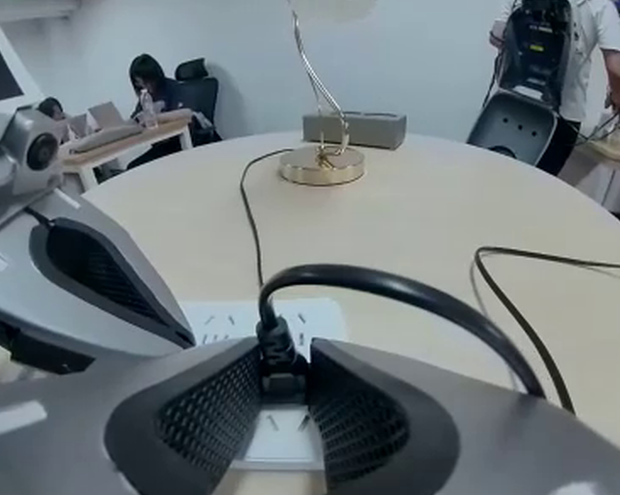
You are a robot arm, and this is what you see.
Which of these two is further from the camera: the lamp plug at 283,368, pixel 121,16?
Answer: pixel 121,16
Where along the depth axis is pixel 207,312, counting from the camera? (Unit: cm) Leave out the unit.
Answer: 14.7
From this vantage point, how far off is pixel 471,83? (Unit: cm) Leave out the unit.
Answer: 128.8
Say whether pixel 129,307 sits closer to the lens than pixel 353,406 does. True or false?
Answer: False.
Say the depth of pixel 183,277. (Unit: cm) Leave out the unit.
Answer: 21.7
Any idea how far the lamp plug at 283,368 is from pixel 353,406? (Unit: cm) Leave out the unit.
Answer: 3.7
